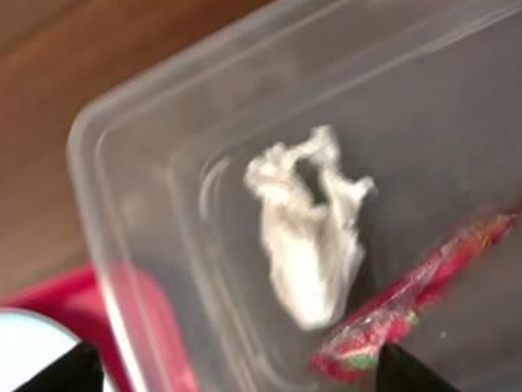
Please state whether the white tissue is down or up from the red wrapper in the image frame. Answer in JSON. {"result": "up"}
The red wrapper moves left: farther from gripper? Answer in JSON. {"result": false}
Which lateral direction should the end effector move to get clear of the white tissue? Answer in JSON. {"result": "left"}
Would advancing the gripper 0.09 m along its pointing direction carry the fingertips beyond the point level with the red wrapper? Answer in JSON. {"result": false}
